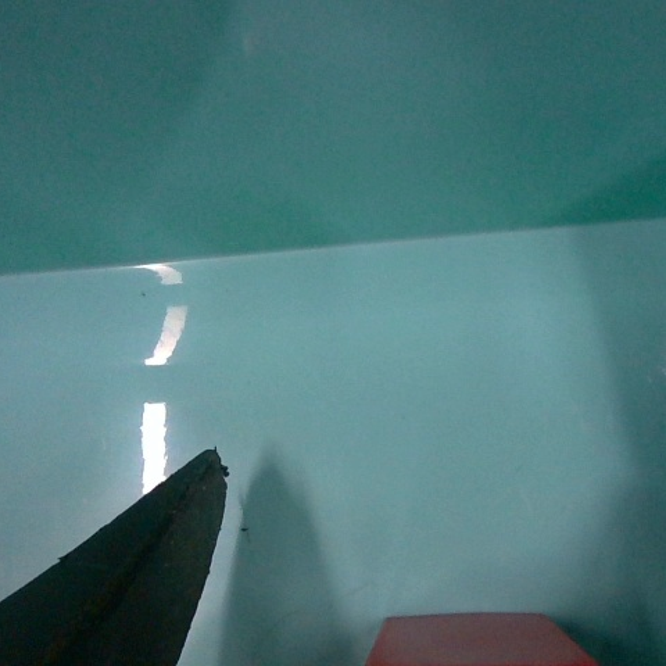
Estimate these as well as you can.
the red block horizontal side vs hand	right
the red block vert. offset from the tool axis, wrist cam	down: 2.0 cm
